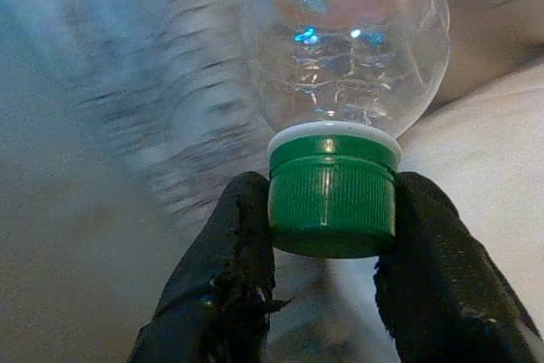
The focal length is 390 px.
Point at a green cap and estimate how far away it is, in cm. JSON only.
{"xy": [332, 191], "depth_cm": 7.5}
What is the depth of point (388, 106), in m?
0.110
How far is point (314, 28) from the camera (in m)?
0.106
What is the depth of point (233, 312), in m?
0.062
